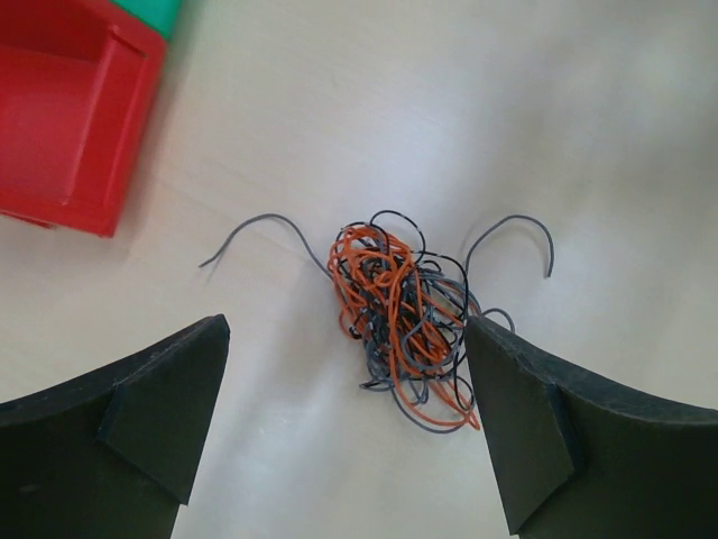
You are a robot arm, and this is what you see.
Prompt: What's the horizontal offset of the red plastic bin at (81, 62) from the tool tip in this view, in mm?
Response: left: 172

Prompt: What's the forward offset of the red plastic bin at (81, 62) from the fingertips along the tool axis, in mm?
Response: 197

